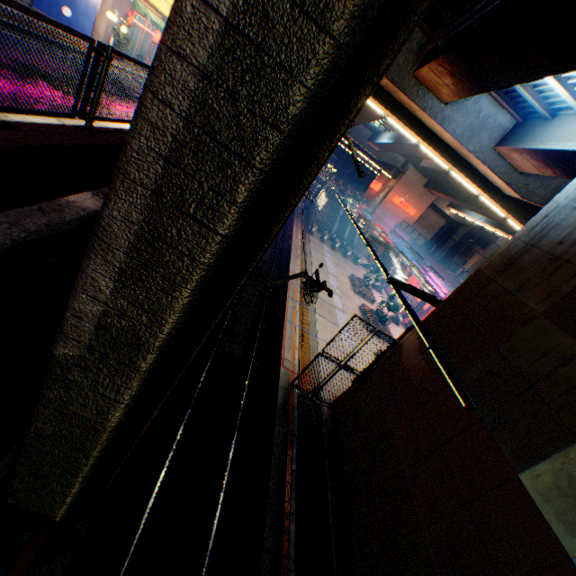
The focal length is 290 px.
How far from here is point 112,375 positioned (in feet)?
13.5

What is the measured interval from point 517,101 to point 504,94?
66 centimetres

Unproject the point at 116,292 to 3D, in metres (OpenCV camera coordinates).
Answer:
(-2.08, 0.06, 3.49)

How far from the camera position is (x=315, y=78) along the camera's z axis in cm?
246

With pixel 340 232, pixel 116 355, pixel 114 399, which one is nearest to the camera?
pixel 116 355

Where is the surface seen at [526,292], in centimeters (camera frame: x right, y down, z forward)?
(723, 15, 874)

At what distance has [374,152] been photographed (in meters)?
43.2

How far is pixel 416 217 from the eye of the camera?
4694 centimetres

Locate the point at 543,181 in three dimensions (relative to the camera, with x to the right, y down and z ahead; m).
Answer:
(13.13, -5.49, 14.82)

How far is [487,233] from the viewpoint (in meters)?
57.6

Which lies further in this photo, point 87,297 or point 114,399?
point 114,399

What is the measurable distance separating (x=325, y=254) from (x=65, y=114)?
108 feet

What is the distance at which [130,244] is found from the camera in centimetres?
320

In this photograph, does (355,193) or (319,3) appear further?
(355,193)

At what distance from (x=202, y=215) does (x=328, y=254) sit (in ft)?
114

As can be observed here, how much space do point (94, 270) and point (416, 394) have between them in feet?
34.5

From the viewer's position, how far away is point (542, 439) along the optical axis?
6559 millimetres

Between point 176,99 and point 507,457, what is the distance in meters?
9.59

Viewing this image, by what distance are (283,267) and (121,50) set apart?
19.2m

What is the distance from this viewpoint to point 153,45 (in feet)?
74.8

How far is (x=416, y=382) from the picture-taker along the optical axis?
34.7ft

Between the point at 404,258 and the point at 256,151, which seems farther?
the point at 404,258

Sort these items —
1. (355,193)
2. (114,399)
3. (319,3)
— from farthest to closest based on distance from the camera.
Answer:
(355,193) > (114,399) > (319,3)
